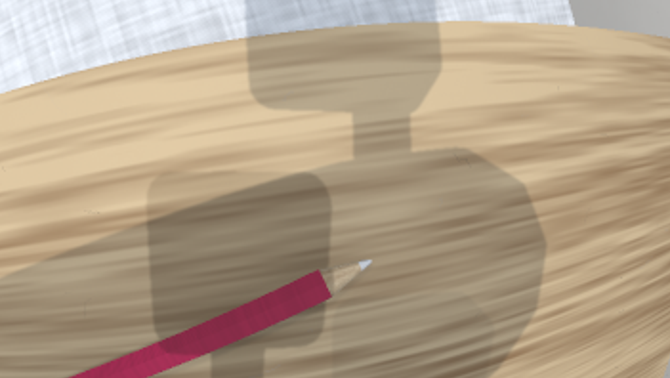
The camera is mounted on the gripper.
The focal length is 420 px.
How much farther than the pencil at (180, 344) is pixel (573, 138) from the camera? 0.031 m
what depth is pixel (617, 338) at 0.166 m
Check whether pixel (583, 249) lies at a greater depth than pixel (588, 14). no
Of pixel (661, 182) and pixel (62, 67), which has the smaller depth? pixel (62, 67)
